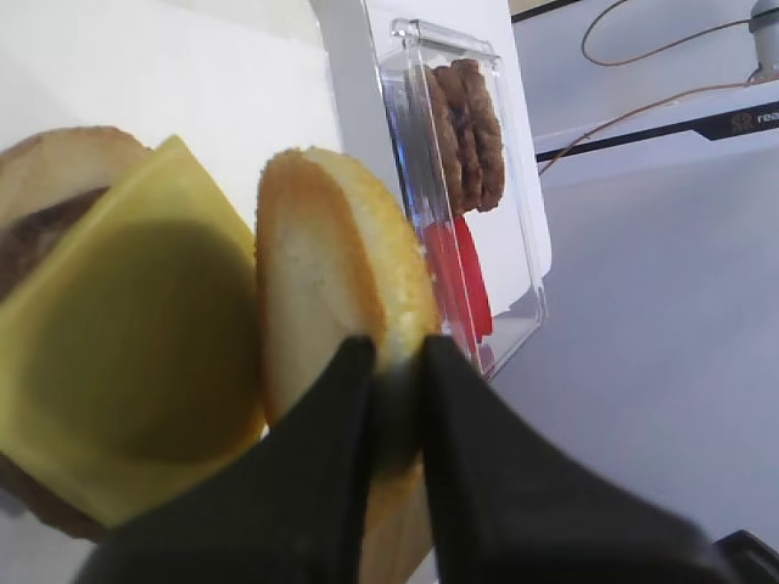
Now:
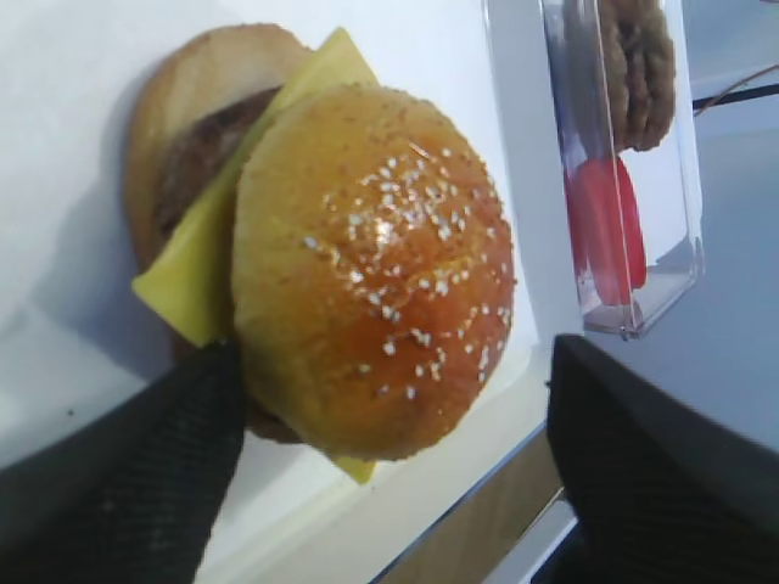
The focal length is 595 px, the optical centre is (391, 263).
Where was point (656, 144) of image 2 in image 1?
[495, 205]
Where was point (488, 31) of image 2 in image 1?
[336, 109]
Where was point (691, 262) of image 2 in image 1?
[537, 307]
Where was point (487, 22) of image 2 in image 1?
[335, 101]
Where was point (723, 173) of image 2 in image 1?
[579, 215]
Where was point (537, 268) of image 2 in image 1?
hidden
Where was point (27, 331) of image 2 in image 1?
out of view
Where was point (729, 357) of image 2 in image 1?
[599, 382]
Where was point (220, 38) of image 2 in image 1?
[53, 140]
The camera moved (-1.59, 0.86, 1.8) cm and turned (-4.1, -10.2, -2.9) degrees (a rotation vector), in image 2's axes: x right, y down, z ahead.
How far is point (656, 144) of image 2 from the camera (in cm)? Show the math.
Same point in image 1: (495, 205)
Lens distortion: small
Without the rotation = (495, 205) rotated by (4.1, 10.2, 2.9) degrees = (615, 166)
Parallax in x = 615 - 656 = -41 px
Pixels from centre = 615 - 391 = 224 px
Depth = (focal length * move right - pixels from centre * move ahead) / parallax = (595 * (-1.59) - 224 * 1.8) / (-41) = (-946.05 - 403.2) / (-41) = -1349.25 / (-41) = 32.9 cm
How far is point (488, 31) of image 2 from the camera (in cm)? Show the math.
Same point in image 1: (336, 109)
Lens distortion: small
Without the rotation = (336, 109) rotated by (4.1, 10.2, 2.9) degrees = (451, 62)
Parallax in x = 451 - 488 = -37 px
Pixels from centre = 451 - 391 = 60 px
Depth = (focal length * move right - pixels from centre * move ahead) / parallax = (595 * (-1.59) - 60 * 1.8) / (-37) = (-946.05 - 108) / (-37) = -1054.05 / (-37) = 28.5 cm
